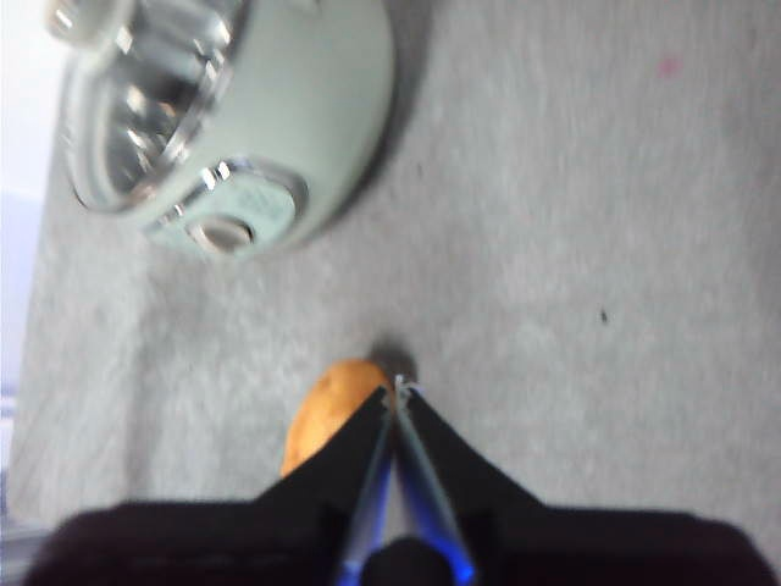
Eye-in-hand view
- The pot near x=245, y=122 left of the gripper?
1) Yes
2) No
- 1)
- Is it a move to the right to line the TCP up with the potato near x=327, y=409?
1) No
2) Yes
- 1)
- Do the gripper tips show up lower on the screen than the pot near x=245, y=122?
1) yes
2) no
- 1)
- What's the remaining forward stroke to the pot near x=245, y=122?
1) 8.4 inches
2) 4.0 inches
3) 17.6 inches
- 1)
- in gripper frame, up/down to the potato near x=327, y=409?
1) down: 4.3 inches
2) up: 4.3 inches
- 1)
